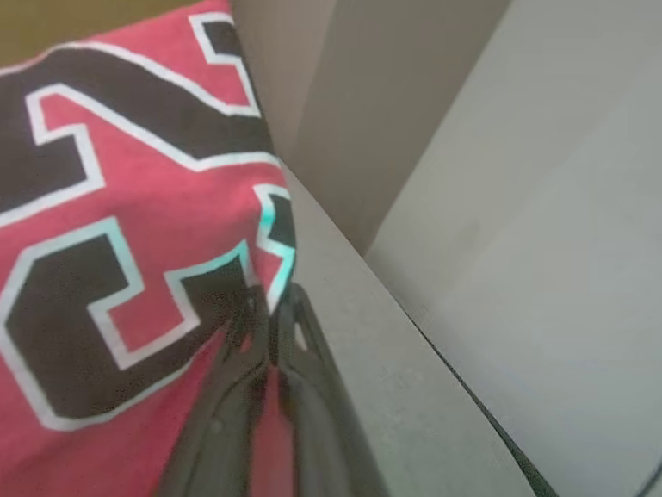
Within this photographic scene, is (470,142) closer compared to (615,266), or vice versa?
(615,266)

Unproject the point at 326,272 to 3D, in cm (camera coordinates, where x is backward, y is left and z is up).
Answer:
(-29.8, 0.4, -1.7)

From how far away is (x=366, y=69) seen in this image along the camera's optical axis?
44.9 centimetres

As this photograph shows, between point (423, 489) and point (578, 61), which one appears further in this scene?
point (578, 61)

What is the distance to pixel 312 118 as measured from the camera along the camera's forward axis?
0.45 meters

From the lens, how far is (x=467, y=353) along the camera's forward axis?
677 millimetres

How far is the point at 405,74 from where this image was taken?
0.50 meters

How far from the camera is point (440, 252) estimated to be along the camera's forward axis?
67.1 centimetres

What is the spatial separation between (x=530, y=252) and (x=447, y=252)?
12.0 cm

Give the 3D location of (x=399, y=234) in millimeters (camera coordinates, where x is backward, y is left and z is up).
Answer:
(-723, -111, 22)

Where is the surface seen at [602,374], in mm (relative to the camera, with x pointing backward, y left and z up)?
(-541, -319, -150)

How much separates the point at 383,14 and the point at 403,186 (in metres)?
0.31

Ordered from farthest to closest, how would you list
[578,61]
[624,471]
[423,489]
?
[624,471] > [578,61] > [423,489]

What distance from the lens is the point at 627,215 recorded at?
1.589ft

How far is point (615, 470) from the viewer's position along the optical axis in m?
0.54

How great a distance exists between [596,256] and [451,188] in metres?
0.20

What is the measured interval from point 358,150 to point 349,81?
11.2cm

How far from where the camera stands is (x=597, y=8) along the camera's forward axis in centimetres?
45.7

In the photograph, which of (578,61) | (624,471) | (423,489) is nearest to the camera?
(423,489)

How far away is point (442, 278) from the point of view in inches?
26.77

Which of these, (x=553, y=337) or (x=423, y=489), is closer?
(x=423, y=489)

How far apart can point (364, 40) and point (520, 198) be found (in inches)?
11.12

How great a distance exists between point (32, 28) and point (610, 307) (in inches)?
26.37
